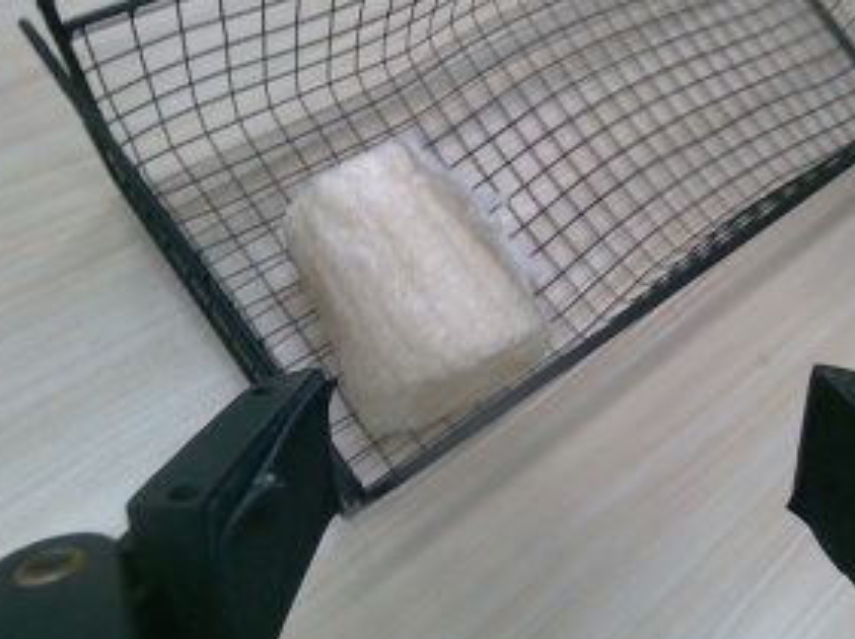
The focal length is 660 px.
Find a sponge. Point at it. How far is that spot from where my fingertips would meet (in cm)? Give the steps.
Where the fingertips would meet: pixel (558, 409), depth ~ 11.4 cm
Sponge: pixel (400, 254), depth ~ 18.9 cm
Ahead = object depth - fingertip depth = 18.9 - 11.4 = 7.5 cm
Right of the fingertips ~ -3.9 cm
Down from the fingertips ~ -3.9 cm
Distance = sqrt(ahead**2 + right**2 + down**2) = sqrt(7.5**2 + (-3.9)**2 + (-3.9)**2) = 9.3 cm
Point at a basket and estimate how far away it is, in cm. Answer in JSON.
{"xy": [652, 120], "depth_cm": 31.3}
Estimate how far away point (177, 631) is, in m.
0.066
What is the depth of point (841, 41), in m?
0.365
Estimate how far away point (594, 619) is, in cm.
24.2
